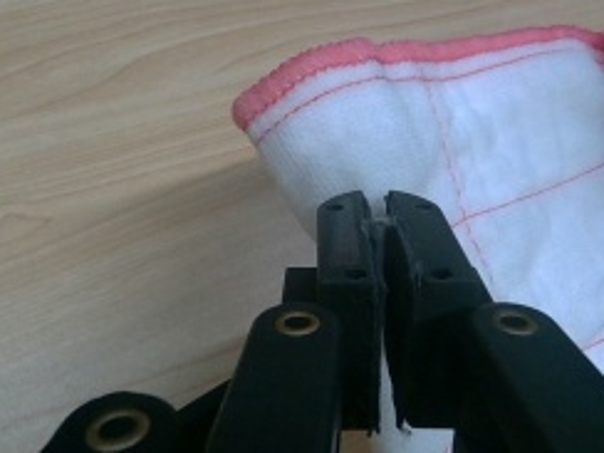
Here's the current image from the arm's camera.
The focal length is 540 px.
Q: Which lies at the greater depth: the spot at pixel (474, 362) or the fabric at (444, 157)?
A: Probably the fabric at (444, 157).
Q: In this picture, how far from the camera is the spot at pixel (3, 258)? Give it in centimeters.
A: About 17.5 cm from the camera.
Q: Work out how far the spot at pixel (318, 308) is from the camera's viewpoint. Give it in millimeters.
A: The camera is 74 mm from the spot at pixel (318, 308).
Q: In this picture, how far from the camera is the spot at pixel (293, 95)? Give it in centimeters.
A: Maybe 10.3 cm.
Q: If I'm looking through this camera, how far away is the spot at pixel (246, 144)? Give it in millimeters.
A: Its depth is about 217 mm.
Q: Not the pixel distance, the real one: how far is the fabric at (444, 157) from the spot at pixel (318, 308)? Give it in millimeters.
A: Around 68 mm, point to point.
